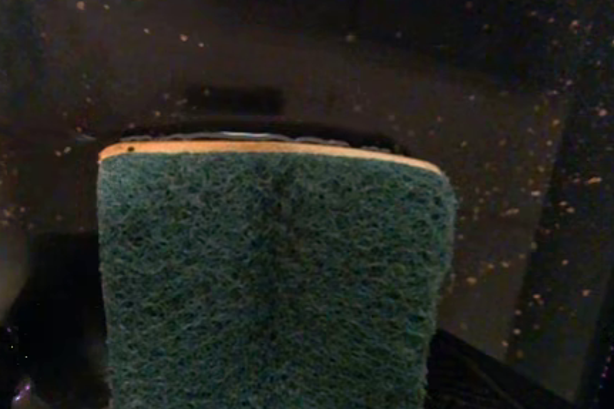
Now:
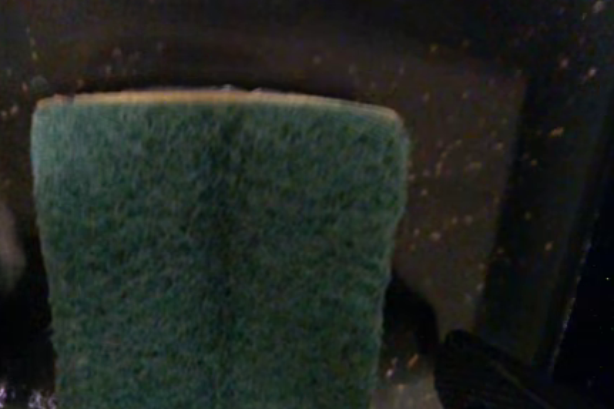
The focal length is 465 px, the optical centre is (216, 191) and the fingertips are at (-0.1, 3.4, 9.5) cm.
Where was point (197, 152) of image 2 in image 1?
[250, 203]
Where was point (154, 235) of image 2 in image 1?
[208, 282]
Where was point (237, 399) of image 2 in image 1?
out of view
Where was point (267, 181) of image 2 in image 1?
[316, 233]
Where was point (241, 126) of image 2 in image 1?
[293, 179]
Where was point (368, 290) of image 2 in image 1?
[413, 341]
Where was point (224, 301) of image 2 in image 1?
[269, 345]
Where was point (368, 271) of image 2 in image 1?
[413, 323]
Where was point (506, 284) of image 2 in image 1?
[542, 328]
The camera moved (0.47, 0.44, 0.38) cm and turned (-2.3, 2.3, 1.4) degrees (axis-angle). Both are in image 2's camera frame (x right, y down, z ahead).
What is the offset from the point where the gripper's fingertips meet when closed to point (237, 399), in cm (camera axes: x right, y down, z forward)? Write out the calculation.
Same point in image 1: out of view, so can't triangulate
Depth by eye ≈ 8.6 cm
Right of the camera = (x - centre x) · depth / focal length = (237 - 216) · 8.6 / 465 = 0.4 cm
Down from the camera = (y - centre y) · depth / focal length = (399 - 191) · 8.6 / 465 = 3.8 cm
Offset = (right, down, depth) - fingertips = (0.4, 3.8, 8.6) - (-0.1, 3.4, 9.5) = (0.5, 0.4, -0.9) cm
Between the fingers? yes
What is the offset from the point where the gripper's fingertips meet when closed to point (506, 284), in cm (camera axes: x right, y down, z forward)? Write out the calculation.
Same point in image 1: (542, 328)
Lens distortion: small, but there's too little parallax to triangulate reliably
Depth by eye ≈ 10.1 cm
Right of the camera = (x - centre x) · depth / focal length = (506 - 216) · 10.1 / 465 = 6.3 cm
Down from the camera = (y - centre y) · depth / focal length = (284 - 191) · 10.1 / 465 = 2.0 cm
Offset = (right, down, depth) - fingertips = (6.3, 2.0, 10.1) - (-0.1, 3.4, 9.5) = (6.4, -1.4, 0.6) cm
Between the fingers? no
